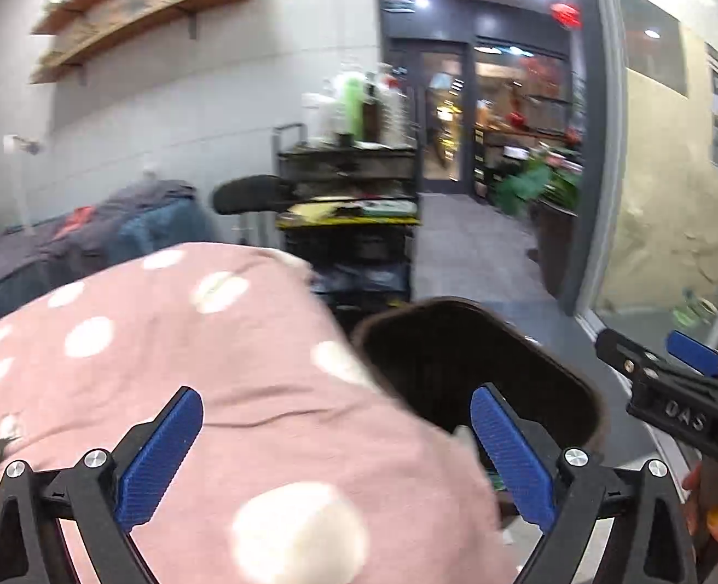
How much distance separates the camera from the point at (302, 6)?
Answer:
35.6 in
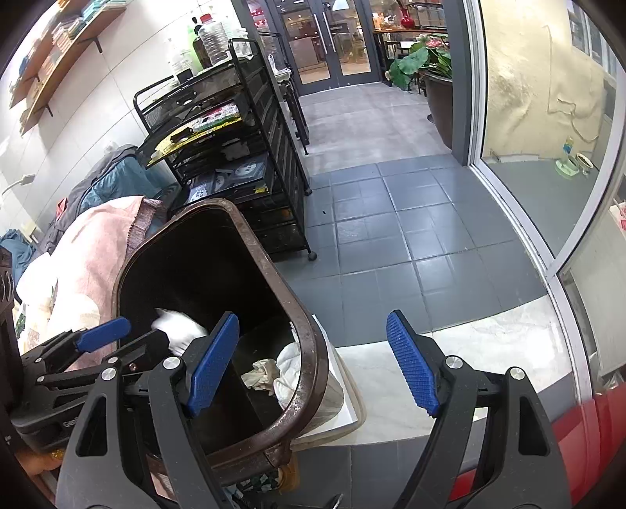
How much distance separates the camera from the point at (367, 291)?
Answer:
34.5 in
